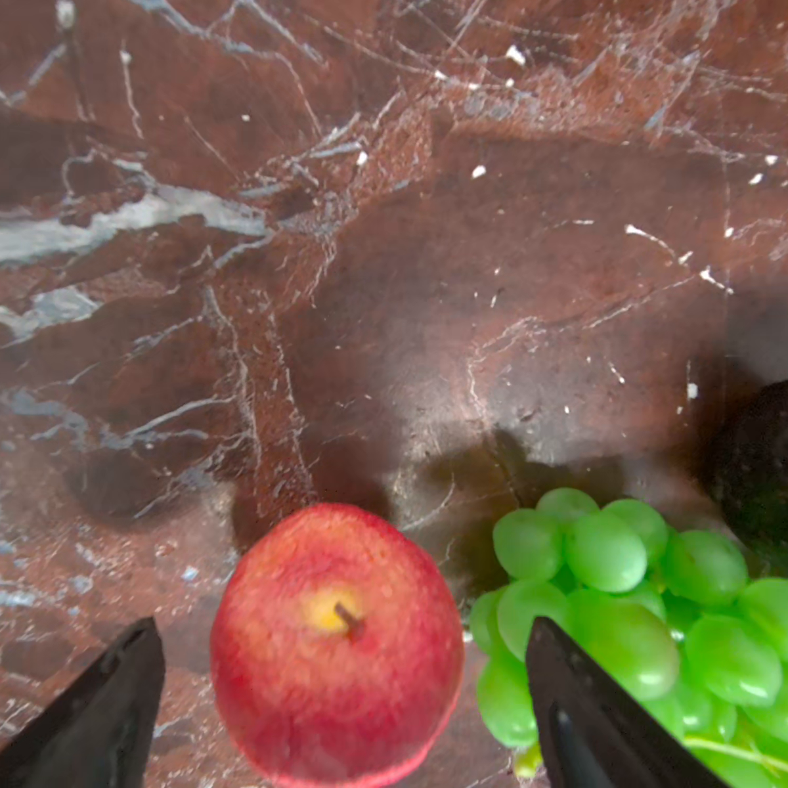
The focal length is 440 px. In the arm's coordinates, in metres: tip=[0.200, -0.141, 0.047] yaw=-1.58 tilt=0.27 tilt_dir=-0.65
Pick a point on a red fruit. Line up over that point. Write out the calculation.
Red fruit: at (337, 648)
Where the gripper would land: (339, 648)
Offset right in the picture: about -0.001 m
Offset up in the picture: about 0.004 m
Picture right, in the arm's axes = (cos(yaw), sin(yaw)) = (cos(-1.58), sin(-1.58)) = (-0.009, -1.000)
Picture up, in the arm's axes = (-sin(yaw), cos(yaw)) = (1.000, -0.009)
Move = offset right * picture right + offset up * picture up = -0.001 * (-0.009, -1.000) + 0.004 * (1.000, -0.009) = (0.004, 0.001) m
New position = tip + move = (0.200, -0.141) + (0.004, 0.001) = (0.204, -0.140) m
Length of the move = sqrt(0.004^2 + 0.001^2) = 0.004 m
Lined up to begin with (within 0.02 m)? 0.004 < 0.02, so yes
